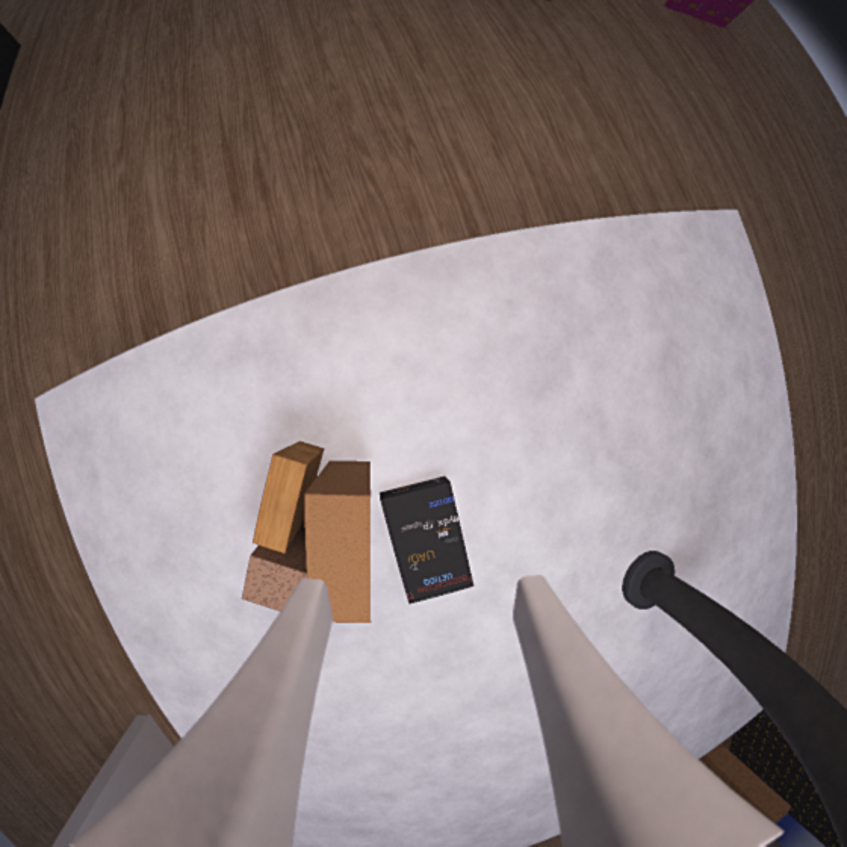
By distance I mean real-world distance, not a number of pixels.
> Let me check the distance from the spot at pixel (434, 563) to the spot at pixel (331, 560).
19.0 cm
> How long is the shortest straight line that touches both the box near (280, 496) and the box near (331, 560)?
0.9 cm
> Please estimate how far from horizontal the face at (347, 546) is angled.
0 degrees
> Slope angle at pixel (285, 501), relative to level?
0 degrees
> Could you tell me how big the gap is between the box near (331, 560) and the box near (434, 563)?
1.0 cm
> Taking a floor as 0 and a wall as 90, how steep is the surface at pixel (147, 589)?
0 degrees
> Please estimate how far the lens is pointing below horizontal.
82 degrees
